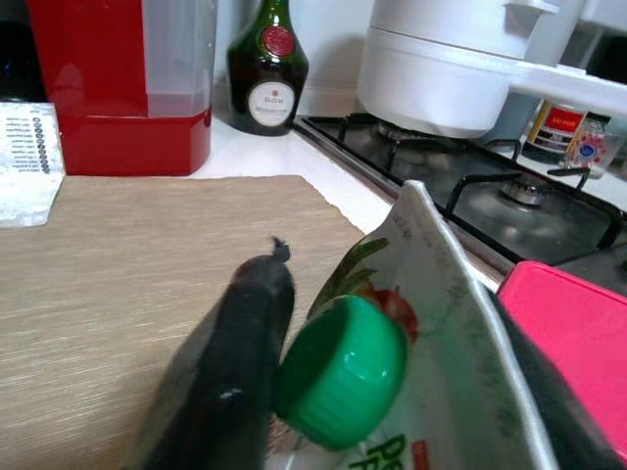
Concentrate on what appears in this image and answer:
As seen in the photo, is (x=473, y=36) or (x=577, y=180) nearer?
(x=473, y=36)

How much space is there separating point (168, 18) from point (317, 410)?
30.6cm

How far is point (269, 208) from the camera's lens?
0.329 m

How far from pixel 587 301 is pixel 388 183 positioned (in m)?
0.252

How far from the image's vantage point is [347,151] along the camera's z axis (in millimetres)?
467

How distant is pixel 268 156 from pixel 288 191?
89mm

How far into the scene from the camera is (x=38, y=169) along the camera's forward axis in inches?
11.15

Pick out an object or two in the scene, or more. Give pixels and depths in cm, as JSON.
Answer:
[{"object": "green cap", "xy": [343, 371], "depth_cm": 6.7}]

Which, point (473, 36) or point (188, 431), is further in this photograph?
point (473, 36)

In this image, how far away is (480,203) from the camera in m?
0.393

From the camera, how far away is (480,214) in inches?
14.54

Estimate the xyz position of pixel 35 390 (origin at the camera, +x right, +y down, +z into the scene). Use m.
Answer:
(-0.111, 0.061, 0.158)

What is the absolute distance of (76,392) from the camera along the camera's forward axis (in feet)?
0.527

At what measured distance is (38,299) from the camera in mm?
200

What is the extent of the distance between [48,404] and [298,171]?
302 millimetres

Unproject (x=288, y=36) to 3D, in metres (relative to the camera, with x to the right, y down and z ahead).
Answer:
(-0.031, -0.224, 0.443)

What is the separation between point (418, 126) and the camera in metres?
0.453

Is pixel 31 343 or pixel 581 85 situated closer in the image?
pixel 31 343
